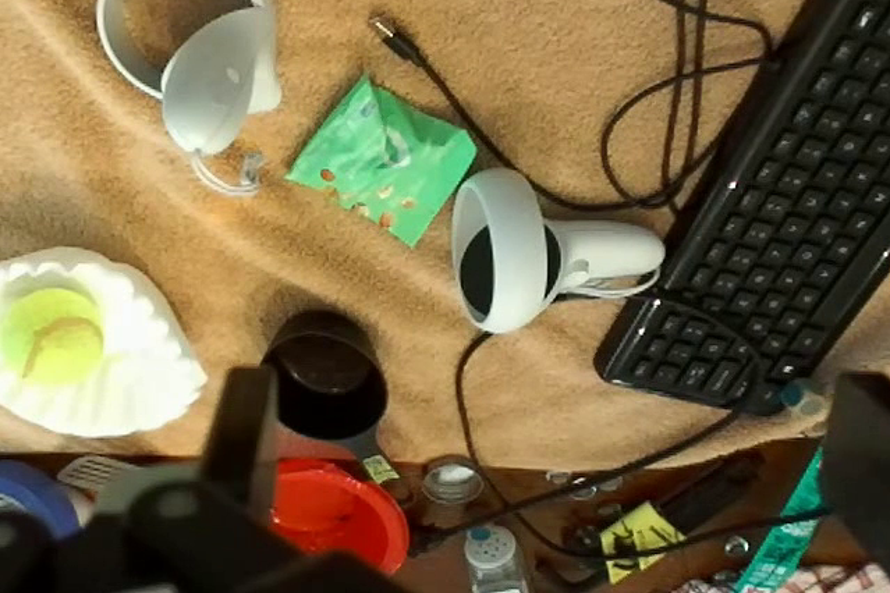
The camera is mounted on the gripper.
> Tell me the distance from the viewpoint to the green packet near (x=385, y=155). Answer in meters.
0.58 meters
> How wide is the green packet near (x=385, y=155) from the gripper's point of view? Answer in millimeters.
85 millimeters
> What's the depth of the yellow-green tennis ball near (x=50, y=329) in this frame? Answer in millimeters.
620 millimeters
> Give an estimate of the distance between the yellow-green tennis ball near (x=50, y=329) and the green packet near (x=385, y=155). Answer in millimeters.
229 millimeters
